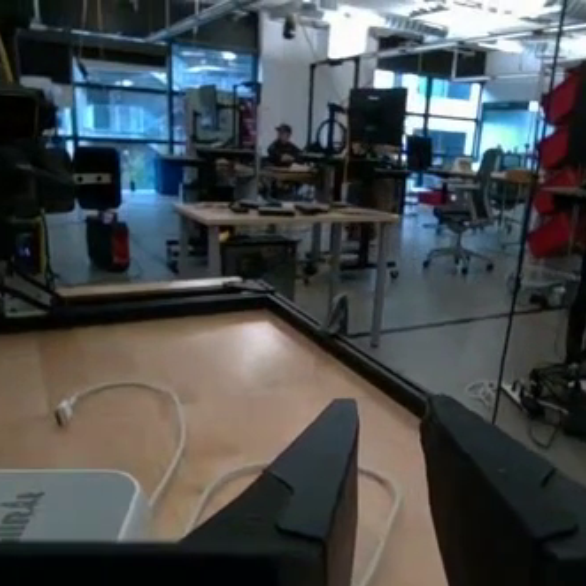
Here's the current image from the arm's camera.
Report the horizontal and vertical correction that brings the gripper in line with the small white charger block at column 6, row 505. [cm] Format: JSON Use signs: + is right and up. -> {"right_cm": -9.8, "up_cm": -4.4}
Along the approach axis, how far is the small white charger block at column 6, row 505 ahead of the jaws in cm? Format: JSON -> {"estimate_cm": 2.9}
